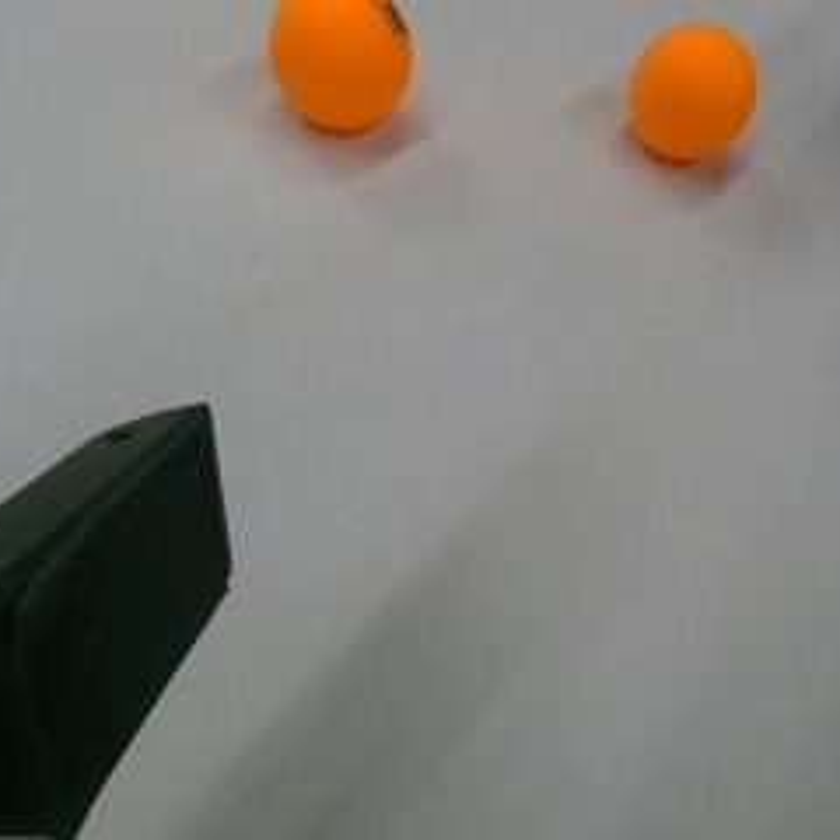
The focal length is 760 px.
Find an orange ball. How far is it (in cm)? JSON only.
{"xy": [341, 47], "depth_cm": 20.0}
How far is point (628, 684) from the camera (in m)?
0.15
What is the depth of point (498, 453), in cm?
17.7
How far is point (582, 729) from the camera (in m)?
0.15
